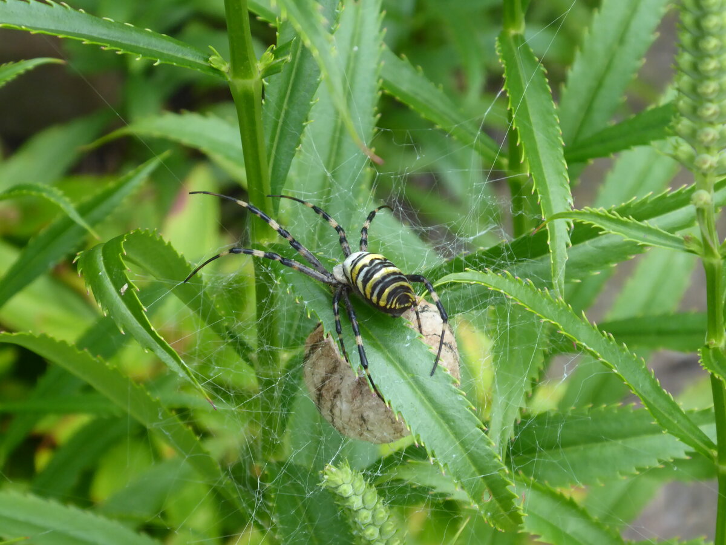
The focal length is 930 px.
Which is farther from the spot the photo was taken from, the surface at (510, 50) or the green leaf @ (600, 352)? surface at (510, 50)
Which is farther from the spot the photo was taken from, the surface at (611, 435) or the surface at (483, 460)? surface at (611, 435)
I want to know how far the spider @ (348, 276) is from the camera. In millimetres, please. 211
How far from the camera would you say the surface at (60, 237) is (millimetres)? 228
